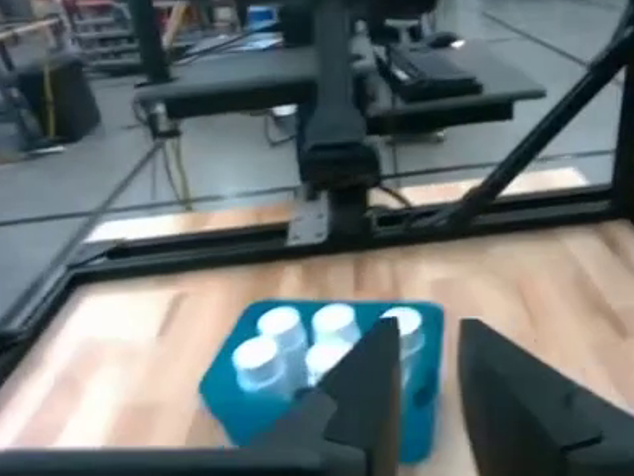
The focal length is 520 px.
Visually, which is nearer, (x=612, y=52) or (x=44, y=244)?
(x=612, y=52)

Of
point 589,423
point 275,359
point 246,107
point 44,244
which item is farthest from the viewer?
point 44,244

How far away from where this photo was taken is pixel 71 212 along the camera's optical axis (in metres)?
3.237

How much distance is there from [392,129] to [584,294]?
23.00 inches

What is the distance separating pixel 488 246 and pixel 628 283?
0.571 feet

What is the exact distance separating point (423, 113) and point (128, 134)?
153.96 inches

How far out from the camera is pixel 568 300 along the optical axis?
0.536 metres

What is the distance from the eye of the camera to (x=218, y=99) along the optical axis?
39.41 inches

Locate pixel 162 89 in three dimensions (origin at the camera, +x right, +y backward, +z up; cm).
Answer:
(-28.3, -101.9, 27.5)

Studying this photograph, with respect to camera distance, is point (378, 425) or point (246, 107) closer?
point (378, 425)

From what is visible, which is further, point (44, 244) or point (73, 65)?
point (73, 65)

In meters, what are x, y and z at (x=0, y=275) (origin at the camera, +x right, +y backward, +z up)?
(-1.509, -2.706, -0.181)

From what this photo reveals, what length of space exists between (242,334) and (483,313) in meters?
0.252

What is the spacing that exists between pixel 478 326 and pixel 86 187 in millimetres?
3776

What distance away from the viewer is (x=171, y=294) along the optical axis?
0.679 m

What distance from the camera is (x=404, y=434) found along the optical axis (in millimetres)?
379

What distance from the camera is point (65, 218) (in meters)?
3.197

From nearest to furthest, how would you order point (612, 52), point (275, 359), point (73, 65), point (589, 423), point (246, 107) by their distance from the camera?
point (589, 423) → point (275, 359) → point (612, 52) → point (246, 107) → point (73, 65)

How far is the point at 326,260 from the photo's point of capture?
0.686 metres

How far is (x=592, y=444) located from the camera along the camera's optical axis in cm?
5.4

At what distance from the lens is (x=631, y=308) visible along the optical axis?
0.505 m

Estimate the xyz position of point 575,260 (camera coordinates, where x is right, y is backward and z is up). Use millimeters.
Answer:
(311, -595, -27)

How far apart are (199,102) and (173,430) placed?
68.2 centimetres
